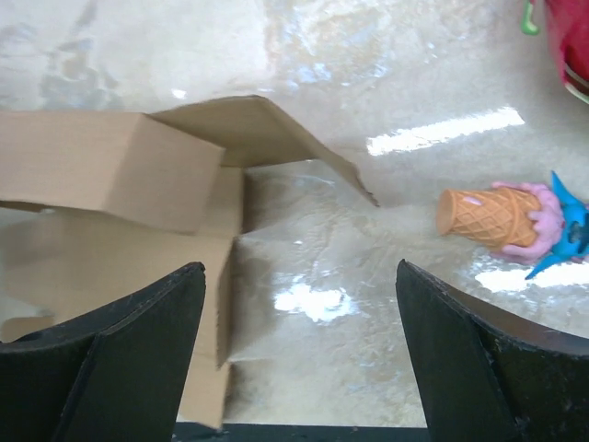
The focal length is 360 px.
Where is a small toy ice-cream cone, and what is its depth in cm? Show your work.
Position in the image: (491, 218)
Endpoints: (488, 191), (488, 247)
Apparent span = 247 - 191 = 56 px
Real span: about 2.6 cm
Distance from the camera = focal length * real span / apparent span = 360 * 2.6 / 56 = 16.7 cm
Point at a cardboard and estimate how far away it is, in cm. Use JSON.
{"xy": [133, 181], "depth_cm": 14.8}
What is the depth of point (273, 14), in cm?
22.8
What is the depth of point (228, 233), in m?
0.249
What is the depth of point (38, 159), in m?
0.161
